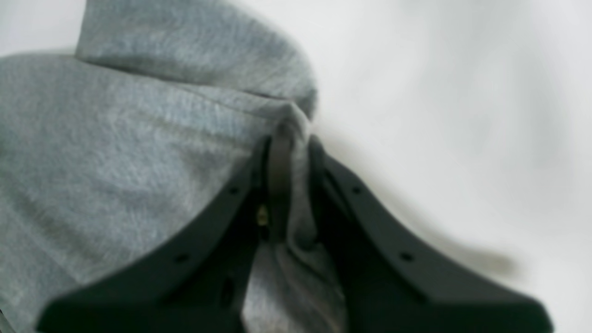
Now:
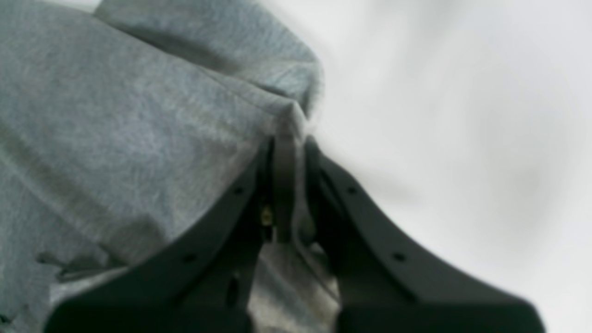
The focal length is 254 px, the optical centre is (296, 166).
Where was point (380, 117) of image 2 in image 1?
[401, 92]
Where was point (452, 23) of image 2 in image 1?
out of view
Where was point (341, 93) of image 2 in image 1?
[341, 73]
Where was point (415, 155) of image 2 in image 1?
[464, 136]
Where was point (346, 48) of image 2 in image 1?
[337, 12]
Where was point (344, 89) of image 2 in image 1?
[344, 66]
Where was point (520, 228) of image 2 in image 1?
out of view
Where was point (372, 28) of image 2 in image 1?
out of view
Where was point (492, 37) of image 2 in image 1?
out of view
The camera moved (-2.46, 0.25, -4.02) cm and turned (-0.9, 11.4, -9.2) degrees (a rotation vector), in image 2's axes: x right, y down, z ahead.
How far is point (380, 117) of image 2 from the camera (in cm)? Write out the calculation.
Same point in image 1: (401, 92)
Lens distortion: small
Corrected for the turn = (401, 92) rotated by (0.9, -11.4, 9.2) degrees = (356, 105)
Parallax in x = 356 − 380 = -24 px
Pixels from centre = 356 − 296 = 60 px
Depth = (focal length × move right − pixels from centre × move ahead) / parallax = (254 × (-2.46) − 60 × (-4.02)) / (-24) = (-624.84 − (-241.2)) / (-24) = -383.64 / (-24) = 16.0 cm
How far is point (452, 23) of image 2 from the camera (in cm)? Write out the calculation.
Same point in image 1: out of view, so can't triangulate
Depth ≈ 15.4 cm
